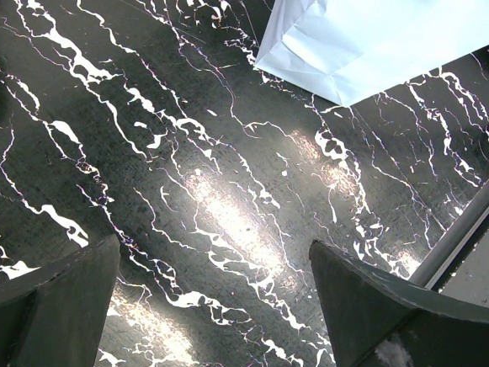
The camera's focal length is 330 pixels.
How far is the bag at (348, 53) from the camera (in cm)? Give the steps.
Actual span: about 17.0 cm
Opposite edges: (258, 53), (468, 53)
Apparent span = 468 - 258 = 210 px
Distance = focal length * actual span / apparent span = 330 * 17.0 / 210 = 26.7 cm
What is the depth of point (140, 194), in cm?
30.2
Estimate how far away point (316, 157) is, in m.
0.349
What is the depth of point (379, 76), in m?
0.291
